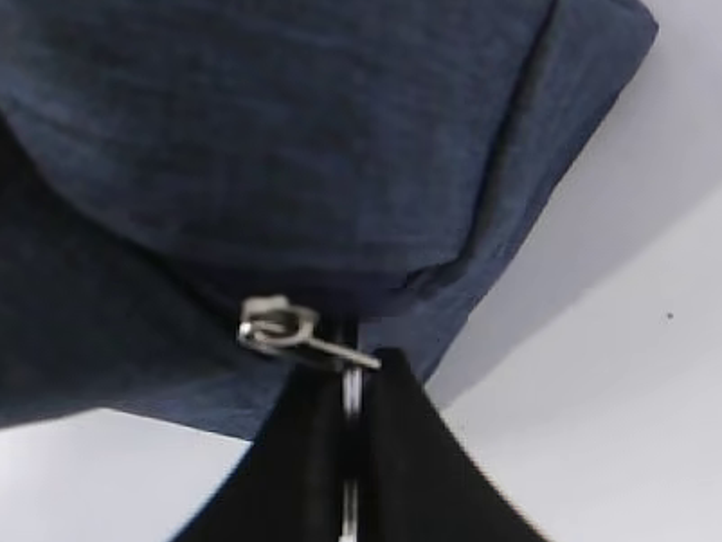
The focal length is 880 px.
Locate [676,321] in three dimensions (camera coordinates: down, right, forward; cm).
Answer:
(1.2, 7.5, 21.4)

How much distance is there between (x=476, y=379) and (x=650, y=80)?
89 millimetres

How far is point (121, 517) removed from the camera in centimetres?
28.8

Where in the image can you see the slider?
(272,326)

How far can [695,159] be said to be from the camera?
0.703 ft

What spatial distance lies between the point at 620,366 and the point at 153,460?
5.88 inches

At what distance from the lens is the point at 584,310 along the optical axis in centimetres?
22.4

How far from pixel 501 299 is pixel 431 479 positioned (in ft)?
0.50

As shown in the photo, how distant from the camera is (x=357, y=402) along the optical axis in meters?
0.10

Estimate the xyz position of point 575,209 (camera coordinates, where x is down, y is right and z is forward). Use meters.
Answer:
(-0.016, 0.055, 0.227)

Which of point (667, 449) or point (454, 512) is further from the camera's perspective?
point (667, 449)

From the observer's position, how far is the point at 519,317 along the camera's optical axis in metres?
0.23

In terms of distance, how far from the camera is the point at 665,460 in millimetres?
213

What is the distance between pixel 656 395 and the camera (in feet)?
0.70

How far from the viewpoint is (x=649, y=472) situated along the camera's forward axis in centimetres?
21.4

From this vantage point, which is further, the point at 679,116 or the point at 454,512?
the point at 679,116
